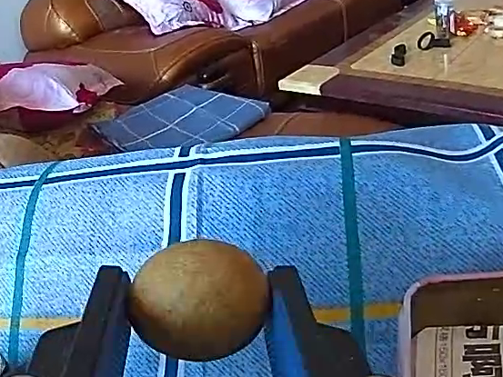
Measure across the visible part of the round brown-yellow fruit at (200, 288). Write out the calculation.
Actual size ≈ 2.5 cm
Endpoints: (193, 362), (205, 239)
Apparent size = sqrt((205 - 193)^2 + (362 - 239)^2) = 124 px
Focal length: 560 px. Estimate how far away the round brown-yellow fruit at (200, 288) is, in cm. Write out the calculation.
Depth = focal length * actual size / apparent size = 560 * 2.5 / 124 = 11.3 cm
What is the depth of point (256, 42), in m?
2.105
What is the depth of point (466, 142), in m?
0.256
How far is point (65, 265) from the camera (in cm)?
25.6
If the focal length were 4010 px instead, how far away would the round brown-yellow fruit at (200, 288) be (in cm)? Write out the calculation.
Depth = focal length * actual size / apparent size = 4010 * 2.5 / 124 = 80.8 cm
